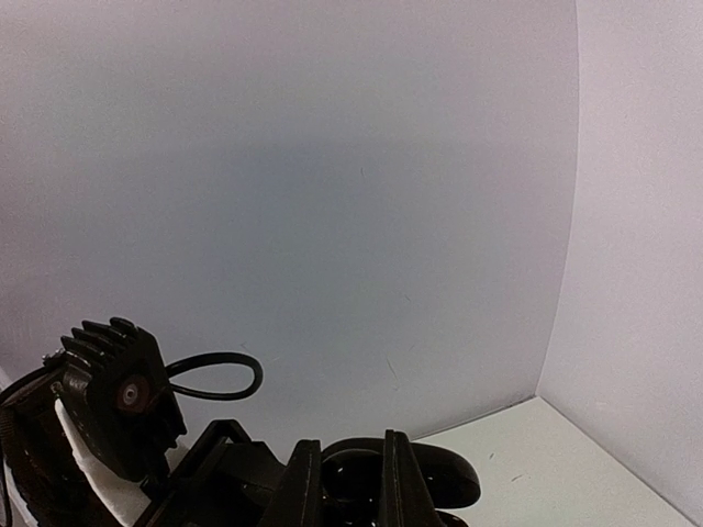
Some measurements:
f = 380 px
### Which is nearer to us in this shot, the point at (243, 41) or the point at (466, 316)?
The point at (243, 41).

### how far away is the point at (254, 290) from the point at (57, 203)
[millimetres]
264 millimetres.

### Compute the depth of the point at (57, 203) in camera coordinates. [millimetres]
344 millimetres.

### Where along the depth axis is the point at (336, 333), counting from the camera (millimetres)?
505 millimetres.

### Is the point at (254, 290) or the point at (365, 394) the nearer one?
The point at (254, 290).

